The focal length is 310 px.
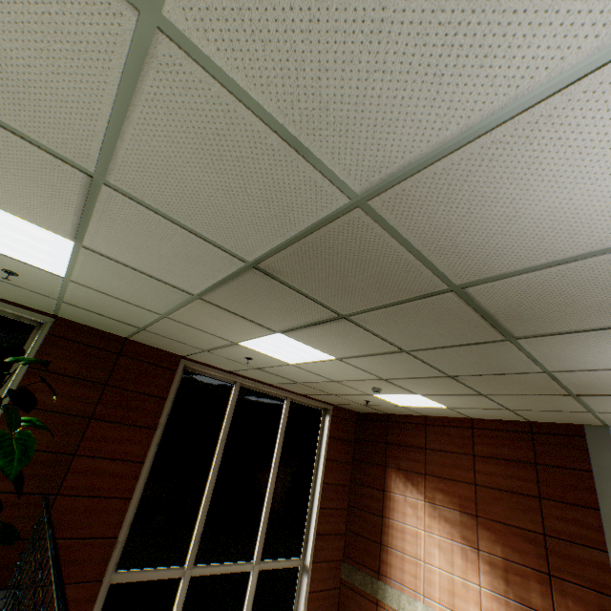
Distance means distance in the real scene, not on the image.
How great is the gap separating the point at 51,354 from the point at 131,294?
7.89 ft

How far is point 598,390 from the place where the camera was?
3.38 metres

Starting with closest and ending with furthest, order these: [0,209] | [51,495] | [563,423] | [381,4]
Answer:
1. [381,4]
2. [0,209]
3. [51,495]
4. [563,423]

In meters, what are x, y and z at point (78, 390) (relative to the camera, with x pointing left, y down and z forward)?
(3.39, 1.28, 4.57)

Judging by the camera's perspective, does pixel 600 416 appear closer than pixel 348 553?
Yes

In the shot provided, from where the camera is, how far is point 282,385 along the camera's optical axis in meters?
6.63

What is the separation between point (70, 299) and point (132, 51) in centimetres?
359

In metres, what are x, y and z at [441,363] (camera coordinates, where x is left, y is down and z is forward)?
(-1.54, 0.65, 3.46)

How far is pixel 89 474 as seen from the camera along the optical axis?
4.45 meters

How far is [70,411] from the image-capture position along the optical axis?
446 cm

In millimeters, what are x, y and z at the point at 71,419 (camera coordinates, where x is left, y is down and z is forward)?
(3410, 1660, 4445)

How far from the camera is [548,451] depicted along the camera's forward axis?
5.15 metres

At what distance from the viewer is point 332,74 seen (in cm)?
101

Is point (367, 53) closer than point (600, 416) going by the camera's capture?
Yes

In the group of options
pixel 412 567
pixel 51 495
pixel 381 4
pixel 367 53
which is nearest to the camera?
pixel 381 4

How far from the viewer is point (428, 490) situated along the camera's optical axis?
248 inches

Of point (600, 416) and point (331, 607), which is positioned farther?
point (331, 607)

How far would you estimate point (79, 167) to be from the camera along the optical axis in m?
1.64

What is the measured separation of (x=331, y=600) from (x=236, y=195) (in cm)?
865

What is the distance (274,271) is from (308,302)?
0.50 m

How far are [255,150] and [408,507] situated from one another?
7502 mm

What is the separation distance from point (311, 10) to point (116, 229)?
1.84m

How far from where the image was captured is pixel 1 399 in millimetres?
3369
